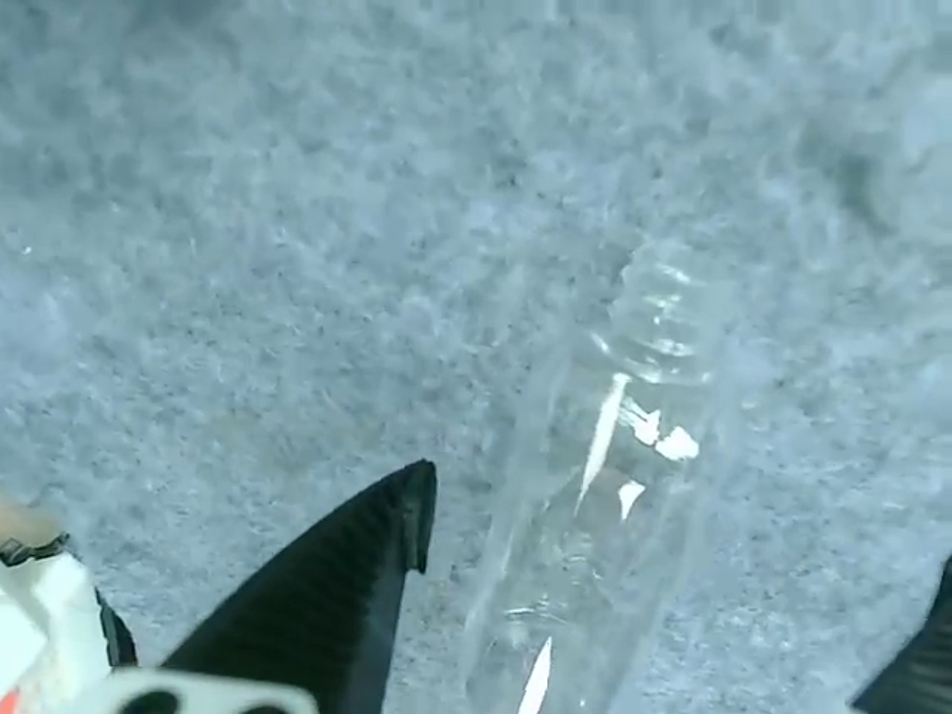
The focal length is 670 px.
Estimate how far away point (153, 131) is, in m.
0.14
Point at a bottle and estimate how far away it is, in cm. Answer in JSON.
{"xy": [586, 551], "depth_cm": 17.0}
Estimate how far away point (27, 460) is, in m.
0.19
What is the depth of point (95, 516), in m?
0.19
